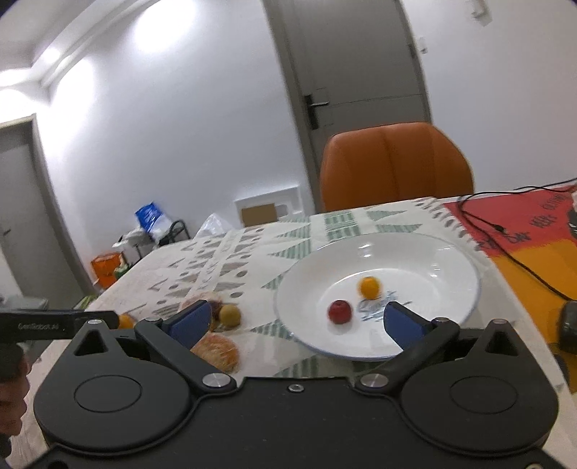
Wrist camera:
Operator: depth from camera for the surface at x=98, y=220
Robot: Estimated at 208.3cm.
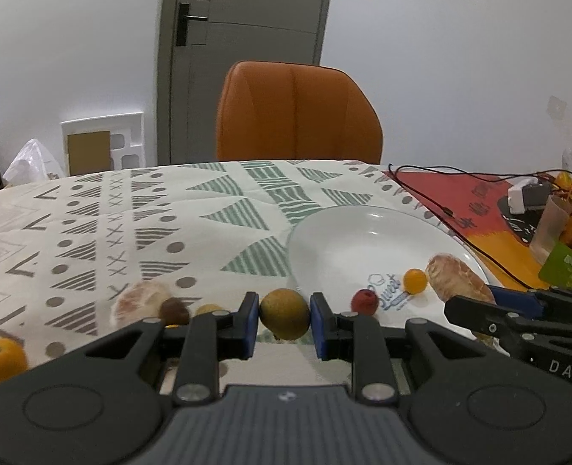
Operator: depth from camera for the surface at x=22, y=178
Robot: Estimated at 111.7cm.
